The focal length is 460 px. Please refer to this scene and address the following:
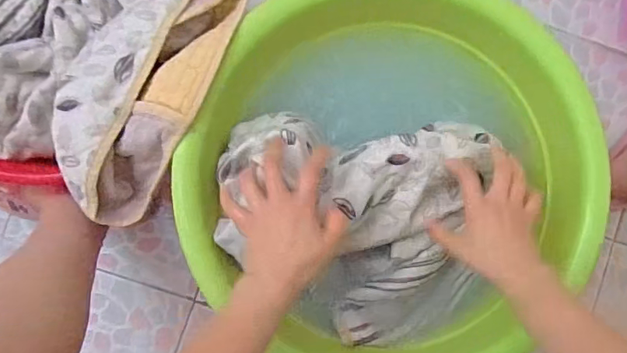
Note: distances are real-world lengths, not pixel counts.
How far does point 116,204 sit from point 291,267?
27.2 centimetres

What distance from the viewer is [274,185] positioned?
0.47 meters

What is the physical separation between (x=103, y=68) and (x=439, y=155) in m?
0.39

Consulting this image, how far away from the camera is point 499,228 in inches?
17.94

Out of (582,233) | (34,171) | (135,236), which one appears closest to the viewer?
(582,233)

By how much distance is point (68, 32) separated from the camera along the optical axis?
1.973 ft

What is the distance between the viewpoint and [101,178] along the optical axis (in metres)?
0.55

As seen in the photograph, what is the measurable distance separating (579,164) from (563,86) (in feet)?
0.30

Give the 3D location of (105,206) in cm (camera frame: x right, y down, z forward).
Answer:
(-23.9, 3.6, 56.4)

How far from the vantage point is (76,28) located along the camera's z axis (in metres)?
0.60

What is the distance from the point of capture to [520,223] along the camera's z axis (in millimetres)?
463

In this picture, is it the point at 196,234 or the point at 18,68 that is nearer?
the point at 196,234

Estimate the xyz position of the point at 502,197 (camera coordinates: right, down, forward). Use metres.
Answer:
(0.202, 0.023, 0.475)

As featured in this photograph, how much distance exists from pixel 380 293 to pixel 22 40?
542 millimetres

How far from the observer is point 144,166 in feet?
1.90

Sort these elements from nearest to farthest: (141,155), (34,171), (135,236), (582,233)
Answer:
1. (582,233)
2. (141,155)
3. (34,171)
4. (135,236)

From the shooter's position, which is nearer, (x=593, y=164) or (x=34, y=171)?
(x=593, y=164)

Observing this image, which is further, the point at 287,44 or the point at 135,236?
the point at 135,236

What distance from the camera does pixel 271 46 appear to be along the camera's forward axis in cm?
56.8

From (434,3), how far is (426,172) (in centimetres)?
20.7

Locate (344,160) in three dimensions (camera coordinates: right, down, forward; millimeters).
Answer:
(38, -18, 556)

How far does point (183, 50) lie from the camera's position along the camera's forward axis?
0.56 m

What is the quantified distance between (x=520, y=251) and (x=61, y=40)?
576mm
